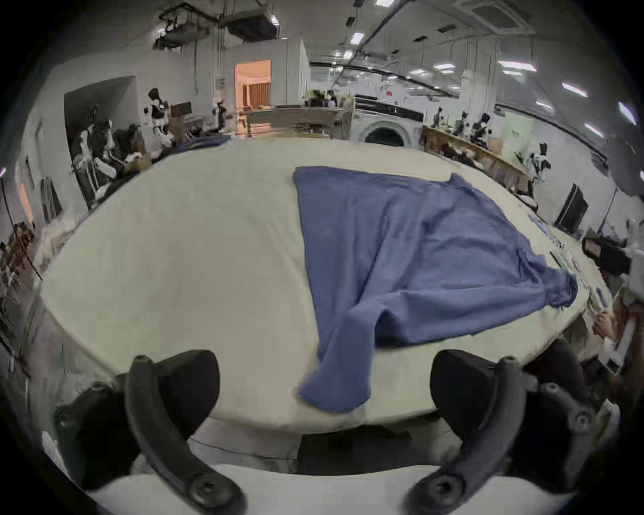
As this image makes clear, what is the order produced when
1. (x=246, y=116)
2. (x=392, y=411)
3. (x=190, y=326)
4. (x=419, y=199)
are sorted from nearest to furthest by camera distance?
(x=392, y=411), (x=190, y=326), (x=419, y=199), (x=246, y=116)

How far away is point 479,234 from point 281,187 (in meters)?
0.421

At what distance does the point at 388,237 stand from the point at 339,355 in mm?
179

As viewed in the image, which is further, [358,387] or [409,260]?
[409,260]

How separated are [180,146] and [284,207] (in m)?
0.905

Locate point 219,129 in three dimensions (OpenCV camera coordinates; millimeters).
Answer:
(-1933, -2406, 2712)

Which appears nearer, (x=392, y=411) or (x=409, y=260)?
(x=392, y=411)

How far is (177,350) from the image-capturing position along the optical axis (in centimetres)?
13.6

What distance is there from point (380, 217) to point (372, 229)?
0.040m

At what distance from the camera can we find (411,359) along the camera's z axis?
153 millimetres

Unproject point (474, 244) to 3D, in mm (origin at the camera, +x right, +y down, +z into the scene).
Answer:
(275, -25, 275)

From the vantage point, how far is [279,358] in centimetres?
14.8

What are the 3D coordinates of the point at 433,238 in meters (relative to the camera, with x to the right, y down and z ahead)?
(0.177, -0.032, 0.272)

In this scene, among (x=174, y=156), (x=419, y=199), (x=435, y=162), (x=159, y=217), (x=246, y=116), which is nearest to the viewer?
(x=159, y=217)

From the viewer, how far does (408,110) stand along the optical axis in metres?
1.093

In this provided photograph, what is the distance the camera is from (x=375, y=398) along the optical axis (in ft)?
0.420

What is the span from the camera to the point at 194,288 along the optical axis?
0.187m

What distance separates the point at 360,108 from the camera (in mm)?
1108

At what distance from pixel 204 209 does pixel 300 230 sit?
0.639 feet

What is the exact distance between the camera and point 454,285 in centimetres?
20.7

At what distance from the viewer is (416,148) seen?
4.311 feet

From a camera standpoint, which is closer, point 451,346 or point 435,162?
point 451,346

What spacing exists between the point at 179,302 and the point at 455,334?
305mm
